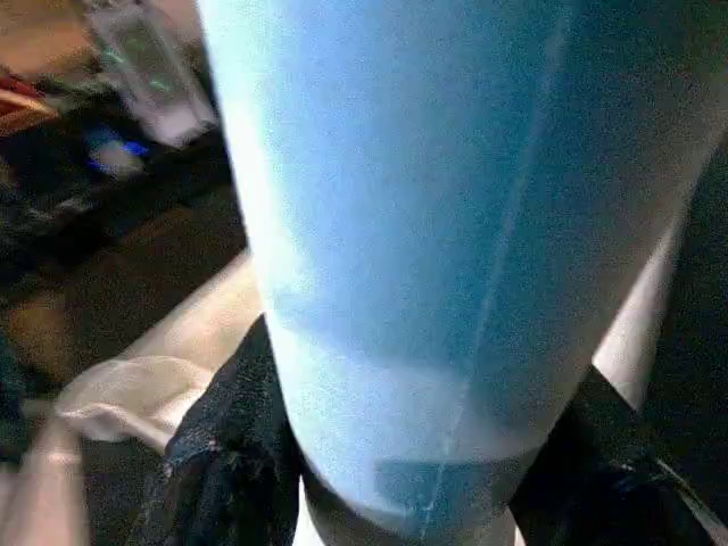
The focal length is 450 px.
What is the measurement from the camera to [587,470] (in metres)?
0.065

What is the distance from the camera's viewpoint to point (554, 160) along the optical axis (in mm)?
35

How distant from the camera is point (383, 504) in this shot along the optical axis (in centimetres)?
7.0

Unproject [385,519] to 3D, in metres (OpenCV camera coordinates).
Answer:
(0.003, 0.040, 0.073)

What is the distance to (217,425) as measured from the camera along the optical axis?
0.066 meters

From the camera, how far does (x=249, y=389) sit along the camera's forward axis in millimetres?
72

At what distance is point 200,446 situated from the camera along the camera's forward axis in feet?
0.206

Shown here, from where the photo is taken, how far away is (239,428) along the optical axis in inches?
2.57

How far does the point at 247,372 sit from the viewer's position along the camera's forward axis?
0.250 ft

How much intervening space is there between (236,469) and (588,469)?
5.0 cm

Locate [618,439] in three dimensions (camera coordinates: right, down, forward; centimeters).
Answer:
(3.7, 2.4, 6.5)
